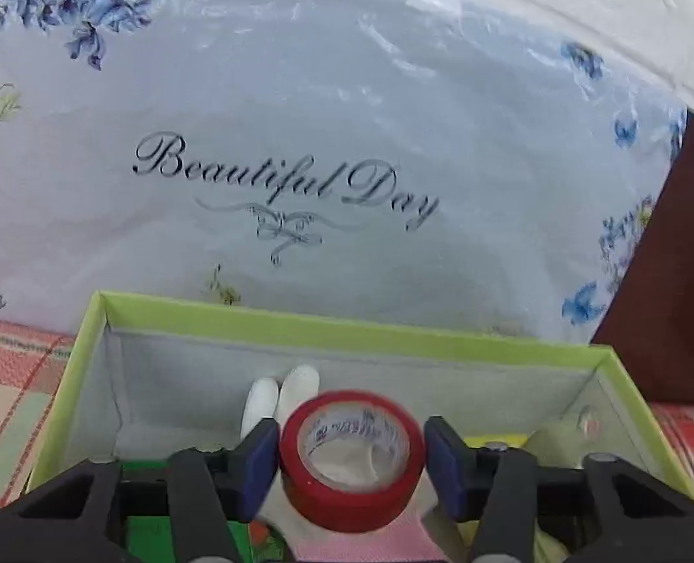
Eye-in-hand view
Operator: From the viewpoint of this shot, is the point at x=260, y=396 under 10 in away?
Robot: yep
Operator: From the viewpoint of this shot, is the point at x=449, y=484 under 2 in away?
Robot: nope
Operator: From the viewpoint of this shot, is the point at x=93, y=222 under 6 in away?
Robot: nope
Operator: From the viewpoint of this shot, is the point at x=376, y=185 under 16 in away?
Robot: yep
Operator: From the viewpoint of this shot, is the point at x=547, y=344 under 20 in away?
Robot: yep
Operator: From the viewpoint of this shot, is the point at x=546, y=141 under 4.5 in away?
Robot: nope
